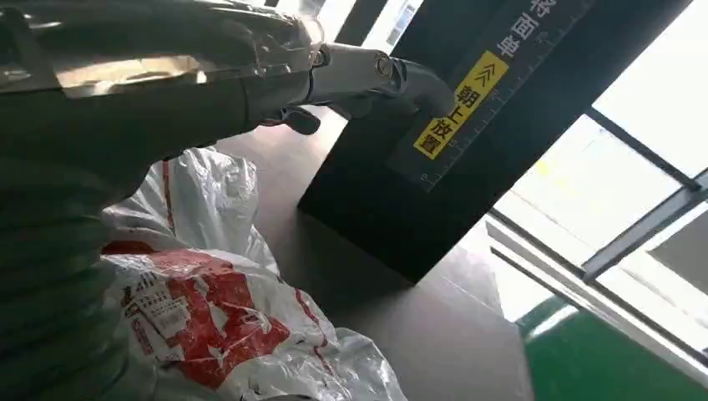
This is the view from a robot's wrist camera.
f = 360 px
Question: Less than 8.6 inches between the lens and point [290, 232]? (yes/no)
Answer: no

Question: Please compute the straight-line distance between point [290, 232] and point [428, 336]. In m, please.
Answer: about 0.179 metres

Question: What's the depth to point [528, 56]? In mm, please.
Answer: about 278 millimetres

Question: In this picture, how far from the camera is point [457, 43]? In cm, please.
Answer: about 28.5 centimetres

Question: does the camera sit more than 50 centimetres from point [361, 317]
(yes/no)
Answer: no

